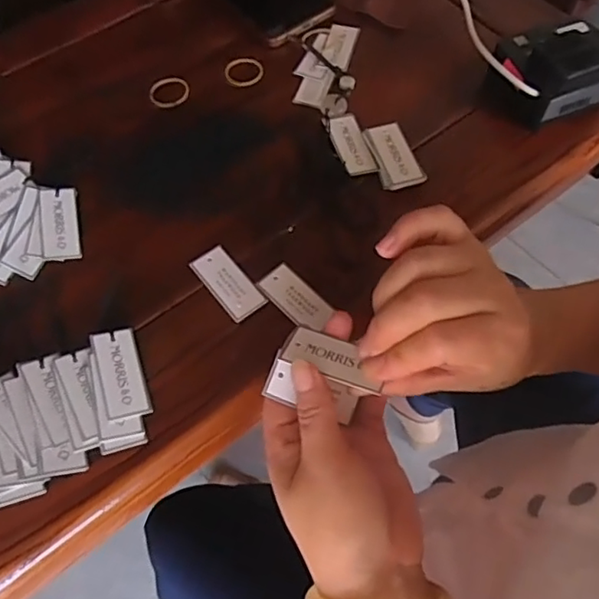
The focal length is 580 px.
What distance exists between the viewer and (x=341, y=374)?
0.985ft

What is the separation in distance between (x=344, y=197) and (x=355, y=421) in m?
0.18

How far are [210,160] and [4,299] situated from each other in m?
0.18

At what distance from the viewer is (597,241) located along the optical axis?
4.209ft

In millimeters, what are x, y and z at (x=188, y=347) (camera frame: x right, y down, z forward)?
(-73, 31, 383)

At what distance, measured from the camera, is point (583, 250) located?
128.4cm

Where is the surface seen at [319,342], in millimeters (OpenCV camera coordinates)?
(11, 23, 315)

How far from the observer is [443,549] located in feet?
1.28

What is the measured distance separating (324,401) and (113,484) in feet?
0.48

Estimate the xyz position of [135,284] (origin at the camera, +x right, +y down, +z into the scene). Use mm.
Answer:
(-113, -10, 402)

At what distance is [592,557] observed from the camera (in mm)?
221

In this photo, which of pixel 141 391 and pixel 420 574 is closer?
pixel 420 574

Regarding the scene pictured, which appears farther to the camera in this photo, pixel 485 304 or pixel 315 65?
pixel 315 65

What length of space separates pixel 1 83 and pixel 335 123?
0.29 meters

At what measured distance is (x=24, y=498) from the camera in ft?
1.09

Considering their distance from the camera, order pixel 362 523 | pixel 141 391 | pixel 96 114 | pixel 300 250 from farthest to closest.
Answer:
pixel 96 114 → pixel 300 250 → pixel 141 391 → pixel 362 523

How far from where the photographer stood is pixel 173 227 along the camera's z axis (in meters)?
0.43

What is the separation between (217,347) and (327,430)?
12.5 centimetres

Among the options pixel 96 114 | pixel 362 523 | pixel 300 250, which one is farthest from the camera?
pixel 96 114

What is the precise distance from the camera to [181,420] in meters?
0.36

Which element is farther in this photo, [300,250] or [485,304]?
[300,250]

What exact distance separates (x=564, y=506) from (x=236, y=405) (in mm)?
198

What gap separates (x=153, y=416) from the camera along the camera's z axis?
35.9 centimetres
